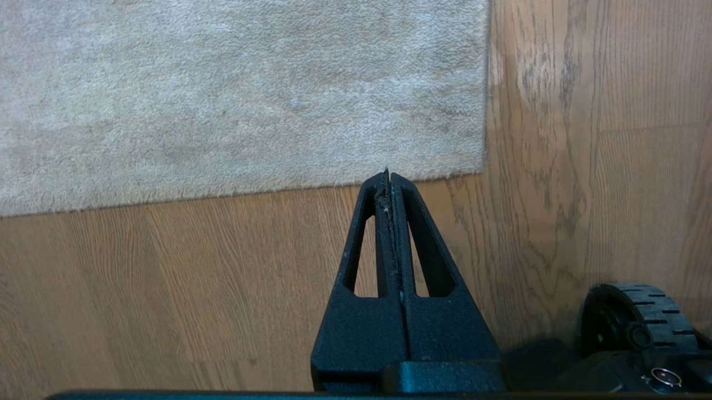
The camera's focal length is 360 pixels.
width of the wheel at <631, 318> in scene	8.2 centimeters
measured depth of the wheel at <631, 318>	45.5 centimeters
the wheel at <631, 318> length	13.5 centimeters
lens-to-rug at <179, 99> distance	47.4 centimeters
